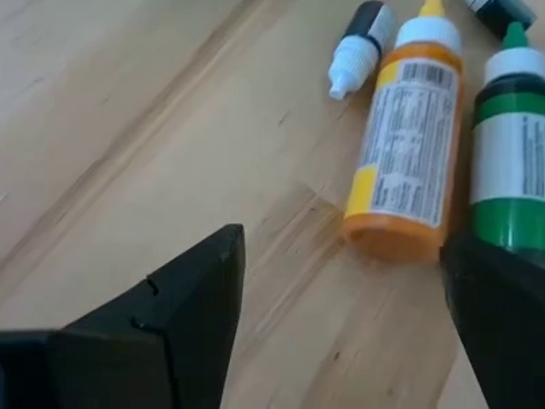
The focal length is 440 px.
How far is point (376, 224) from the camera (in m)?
0.141
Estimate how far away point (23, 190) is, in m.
0.135
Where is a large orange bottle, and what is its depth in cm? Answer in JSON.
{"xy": [406, 144], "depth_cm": 14.9}
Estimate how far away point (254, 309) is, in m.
0.144
